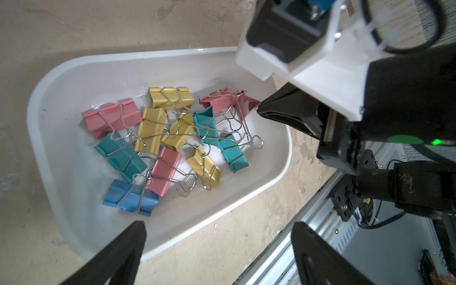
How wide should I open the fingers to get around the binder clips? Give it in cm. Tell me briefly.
The binder clips measure 3 centimeters across.
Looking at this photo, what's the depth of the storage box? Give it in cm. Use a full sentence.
From where the picture was taken, the storage box is about 11 centimeters away.
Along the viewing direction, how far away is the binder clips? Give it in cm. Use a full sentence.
The camera is separated from the binder clips by 19 centimeters.
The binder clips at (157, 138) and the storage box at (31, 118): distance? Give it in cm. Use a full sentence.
Between the binder clips and the storage box, the distance is 10 centimeters.
